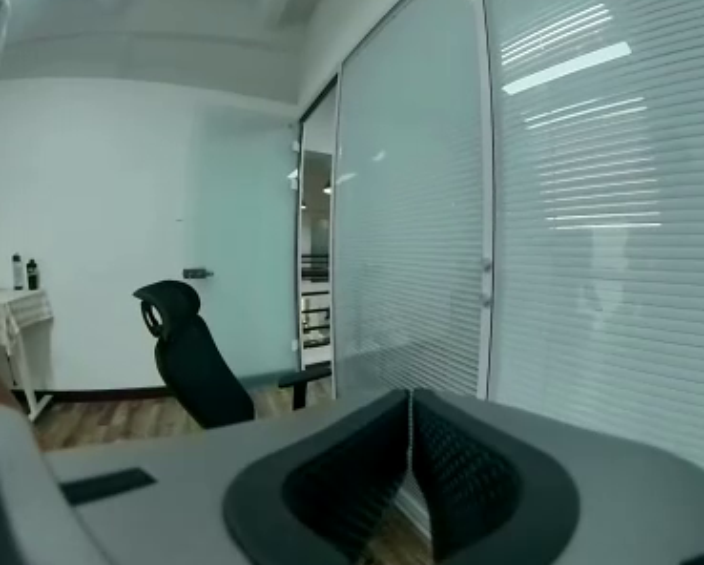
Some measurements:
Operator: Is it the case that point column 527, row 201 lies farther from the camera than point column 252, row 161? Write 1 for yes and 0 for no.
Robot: 0
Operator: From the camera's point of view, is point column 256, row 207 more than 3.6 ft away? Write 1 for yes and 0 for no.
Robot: 1
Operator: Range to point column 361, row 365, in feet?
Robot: 5
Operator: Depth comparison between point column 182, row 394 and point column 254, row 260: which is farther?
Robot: point column 254, row 260
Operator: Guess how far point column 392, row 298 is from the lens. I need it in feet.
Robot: 4
